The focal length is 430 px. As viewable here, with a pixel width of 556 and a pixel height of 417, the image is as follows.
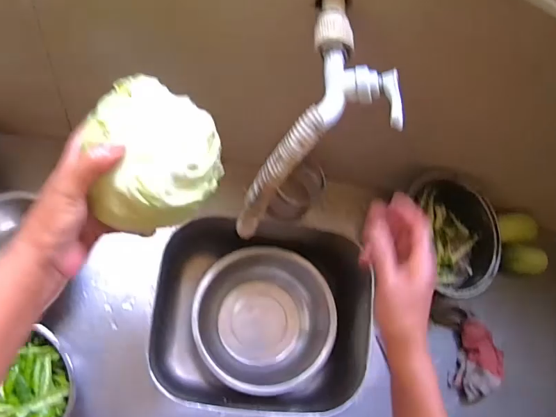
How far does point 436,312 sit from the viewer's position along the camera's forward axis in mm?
757

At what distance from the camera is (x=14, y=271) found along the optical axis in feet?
0.901

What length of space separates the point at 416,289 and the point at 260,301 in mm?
500

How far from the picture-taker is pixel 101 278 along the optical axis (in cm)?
62.7

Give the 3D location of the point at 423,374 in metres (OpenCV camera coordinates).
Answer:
(0.150, 0.157, 0.381)

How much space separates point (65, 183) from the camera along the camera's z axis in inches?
11.25

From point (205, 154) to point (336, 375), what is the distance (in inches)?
25.22

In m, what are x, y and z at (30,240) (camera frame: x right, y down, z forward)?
(-0.185, 0.024, 0.283)

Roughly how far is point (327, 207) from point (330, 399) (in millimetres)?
380

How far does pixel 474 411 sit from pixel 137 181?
74.7 cm

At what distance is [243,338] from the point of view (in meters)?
0.821

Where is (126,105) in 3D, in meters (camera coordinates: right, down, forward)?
(-0.112, -0.079, 0.304)

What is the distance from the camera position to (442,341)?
0.738 meters

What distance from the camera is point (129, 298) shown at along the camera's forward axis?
620mm

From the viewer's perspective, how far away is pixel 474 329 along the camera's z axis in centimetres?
73.6

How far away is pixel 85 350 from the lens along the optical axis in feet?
1.929
